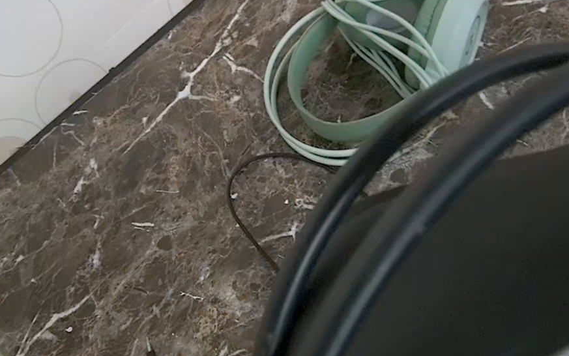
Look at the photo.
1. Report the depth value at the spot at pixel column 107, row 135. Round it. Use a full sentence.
Relative to the camera, the spot at pixel column 107, row 135 sits at a depth of 0.52 m.
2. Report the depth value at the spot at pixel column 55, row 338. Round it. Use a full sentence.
Relative to the camera, the spot at pixel column 55, row 338 sits at a depth of 0.43 m.
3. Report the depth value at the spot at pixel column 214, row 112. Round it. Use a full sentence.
Relative to the camera, the spot at pixel column 214, row 112 sits at a depth of 0.51 m.
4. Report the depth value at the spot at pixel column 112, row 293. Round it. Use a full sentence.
Relative to the camera, the spot at pixel column 112, row 293 sits at a depth of 0.44 m.
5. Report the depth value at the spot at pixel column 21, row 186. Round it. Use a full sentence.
Relative to the camera, the spot at pixel column 21, row 186 sits at a depth of 0.51 m.
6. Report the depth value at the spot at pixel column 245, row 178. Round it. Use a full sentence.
Relative to the camera, the spot at pixel column 245, row 178 sits at a depth of 0.47 m.
